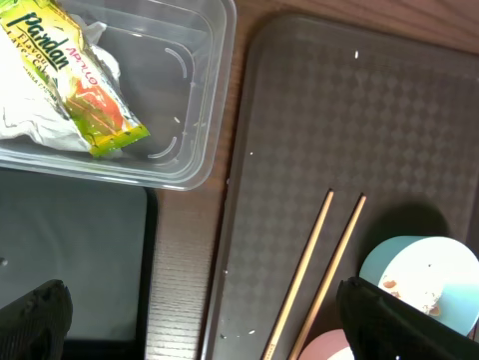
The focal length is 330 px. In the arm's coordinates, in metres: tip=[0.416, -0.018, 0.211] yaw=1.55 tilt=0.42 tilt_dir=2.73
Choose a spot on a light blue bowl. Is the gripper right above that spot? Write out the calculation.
Light blue bowl: pixel (406, 251)
Going straight down, the gripper lands at: (162, 201)
Error right in the picture ≈ 0.250 m
Error up in the picture ≈ -0.053 m
Picture right, in the arm's axes = (cos(yaw), sin(yaw)) = (cos(1.55), sin(1.55)) = (0.021, 1.000)
Picture up, in the arm's axes = (-sin(yaw), cos(yaw)) = (-1.000, 0.021)
Move = error right × picture right + error up × picture up = 0.250 × (0.021, 1.000) + (-0.053) × (-1.000, 0.021) = (0.058, 0.249) m
New position = tip + move = (0.416, -0.018) + (0.058, 0.249) = (0.474, 0.231) m
Length of the move = √(0.058² + 0.249²) = 0.256 m
Lined up (within 0.02 m)? 0.256 ≥ 0.02, so no
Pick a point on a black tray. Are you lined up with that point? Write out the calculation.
Black tray: pixel (377, 111)
Going straight down, the gripper lands at: (162, 201)
Error right in the picture ≈ 0.219 m
Error up in the picture ≈ 0.092 m
Picture right, in the arm's axes = (cos(yaw), sin(yaw)) = (cos(1.55), sin(1.55)) = (0.021, 1.000)
Picture up, in the arm's axes = (-sin(yaw), cos(yaw)) = (-1.000, 0.021)
Move = error right × picture right + error up × picture up = 0.219 × (0.021, 1.000) + 0.092 × (-1.000, 0.021) = (-0.087, 0.221) m
New position = tip + move = (0.416, -0.018) + (-0.087, 0.221) = (0.329, 0.203) m
Length of the move = √((-0.087)² + 0.221²) = 0.238 m
Lined up (within 0.02 m)? 0.238 ≥ 0.02, so no
